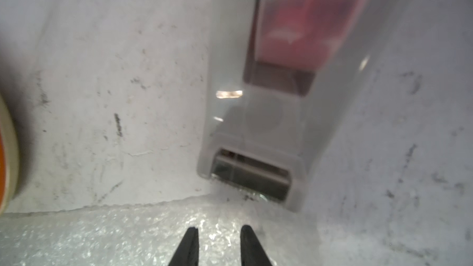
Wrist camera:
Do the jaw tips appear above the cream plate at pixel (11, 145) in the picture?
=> No
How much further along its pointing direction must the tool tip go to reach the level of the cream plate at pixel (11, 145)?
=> Roughly 5.9 centimetres
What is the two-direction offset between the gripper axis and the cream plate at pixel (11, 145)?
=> Left: 16.4 centimetres, then up: 2.0 centimetres
